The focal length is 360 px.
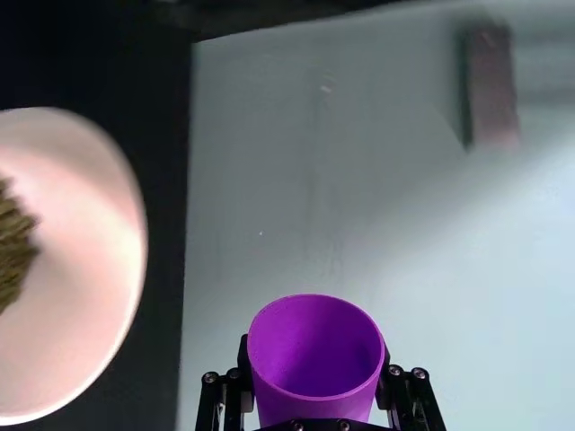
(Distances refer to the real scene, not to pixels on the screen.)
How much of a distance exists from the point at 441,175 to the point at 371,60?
11.54 inches

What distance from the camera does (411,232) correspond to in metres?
0.720

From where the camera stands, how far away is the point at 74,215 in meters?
0.211

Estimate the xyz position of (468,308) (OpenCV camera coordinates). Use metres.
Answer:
(0.357, 0.182, 0.691)

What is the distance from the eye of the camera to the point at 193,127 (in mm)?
800

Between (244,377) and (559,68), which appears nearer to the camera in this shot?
(244,377)

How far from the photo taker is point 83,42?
0.280m

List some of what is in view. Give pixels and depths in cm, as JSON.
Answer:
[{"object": "bowl", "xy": [85, 296], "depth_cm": 20.9}, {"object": "cup", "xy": [314, 354], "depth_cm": 16.6}]

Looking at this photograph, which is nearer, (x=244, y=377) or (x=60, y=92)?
(x=244, y=377)

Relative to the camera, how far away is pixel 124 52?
33.4cm

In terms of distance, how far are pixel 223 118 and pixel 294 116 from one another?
0.160 metres

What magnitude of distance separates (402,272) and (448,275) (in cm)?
9.1

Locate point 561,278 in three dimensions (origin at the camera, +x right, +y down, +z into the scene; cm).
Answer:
(53.0, 12.1, 67.5)

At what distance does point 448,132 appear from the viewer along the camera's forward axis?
2.409ft

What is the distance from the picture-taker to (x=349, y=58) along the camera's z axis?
776mm

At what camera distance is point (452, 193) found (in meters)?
0.719

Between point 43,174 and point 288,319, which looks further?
point 43,174

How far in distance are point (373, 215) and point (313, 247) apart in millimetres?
141
